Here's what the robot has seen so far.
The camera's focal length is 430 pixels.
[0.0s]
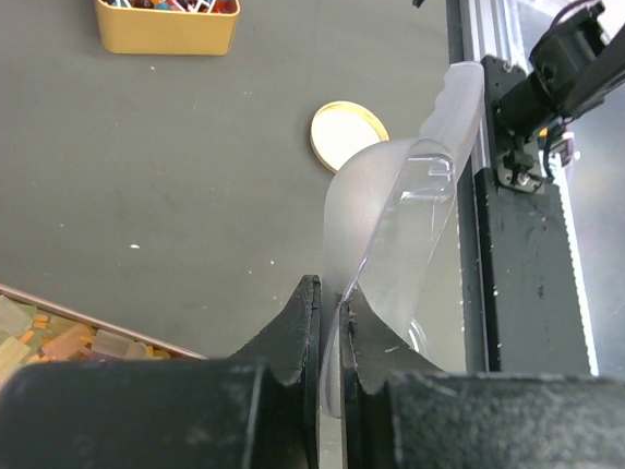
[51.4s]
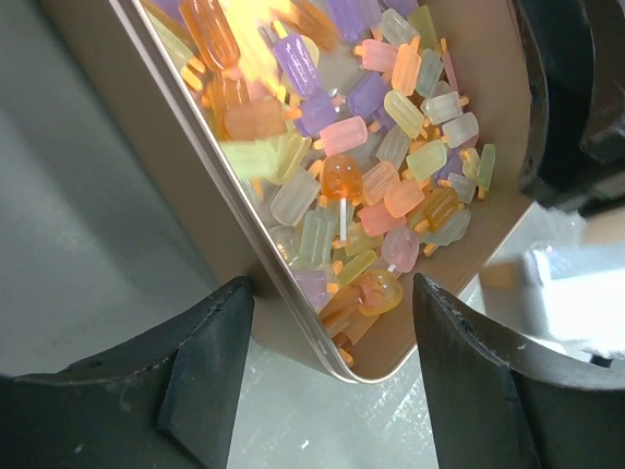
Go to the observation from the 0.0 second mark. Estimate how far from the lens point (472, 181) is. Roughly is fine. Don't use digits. Fifty centimetres.
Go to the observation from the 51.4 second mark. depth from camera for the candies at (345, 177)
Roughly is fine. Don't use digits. Twenty centimetres.
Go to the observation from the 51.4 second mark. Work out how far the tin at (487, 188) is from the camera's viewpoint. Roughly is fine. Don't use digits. Twenty-five centimetres.
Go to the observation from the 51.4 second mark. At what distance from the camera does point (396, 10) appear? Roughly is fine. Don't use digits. Twenty-three centimetres.
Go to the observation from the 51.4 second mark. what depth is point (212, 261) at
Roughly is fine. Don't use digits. Sixteen centimetres.
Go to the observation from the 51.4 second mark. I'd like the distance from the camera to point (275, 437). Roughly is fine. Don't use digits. Nineteen centimetres.
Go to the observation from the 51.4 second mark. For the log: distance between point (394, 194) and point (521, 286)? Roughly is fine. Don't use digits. Eleven centimetres.
